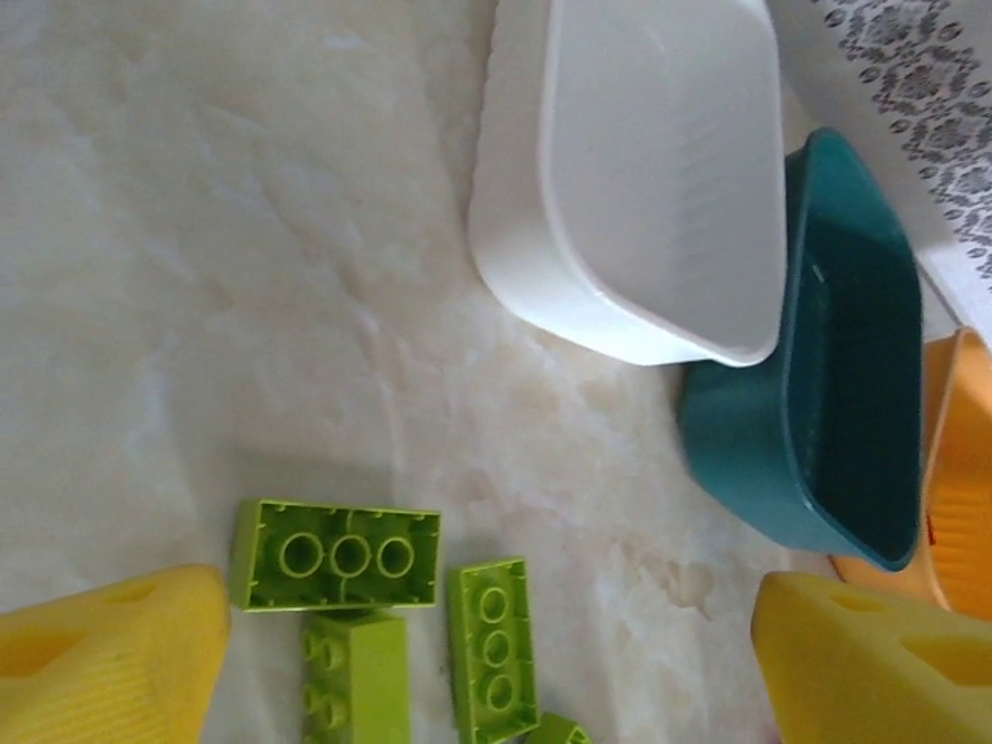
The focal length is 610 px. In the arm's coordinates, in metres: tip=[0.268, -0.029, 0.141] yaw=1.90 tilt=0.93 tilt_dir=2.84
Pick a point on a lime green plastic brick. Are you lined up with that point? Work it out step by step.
Lime green plastic brick: at (304, 557)
Where the gripper would land if it went straight down: (257, 567)
Error right in the image ~ 0.015 m
Error up in the image ~ 0.002 m
Image right, in the arm's axes = (cos(yaw), sin(yaw)) = (cos(1.90), sin(1.90)) = (-0.323, 0.946)
Image up, in the arm's axes = (-sin(yaw), cos(yaw)) = (-0.946, -0.323)
Move = error right * image right + error up * image up = 0.015 * (-0.323, 0.946) + 0.002 * (-0.946, -0.323) = (-0.007, 0.014) m
Goal = tip + move = (0.268, -0.029) + (-0.007, 0.014) = (0.261, -0.015) m
Length of the move = sqrt((-0.007)**2 + 0.014**2) = 0.016 m
Lined up (within 0.02 m)? 0.016 < 0.02, so yes
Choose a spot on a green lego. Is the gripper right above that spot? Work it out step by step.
Green lego: at (357, 688)
Where the gripper would land if it went straight down: (257, 567)
Error right in the image ~ 0.027 m
Error up in the image ~ -0.035 m
Image right, in the arm's axes = (cos(yaw), sin(yaw)) = (cos(1.90), sin(1.90)) = (-0.323, 0.946)
Image up, in the arm's axes = (-sin(yaw), cos(yaw)) = (-0.946, -0.323)
Move = error right * image right + error up * image up = 0.027 * (-0.323, 0.946) + (-0.035) * (-0.946, -0.323) = (0.024, 0.037) m
Goal = tip + move = (0.268, -0.029) + (0.024, 0.037) = (0.292, 0.008) m
Length of the move = sqrt(0.024**2 + 0.037**2) = 0.044 m
Lined up (within 0.02 m)? 0.044 >= 0.02, so no
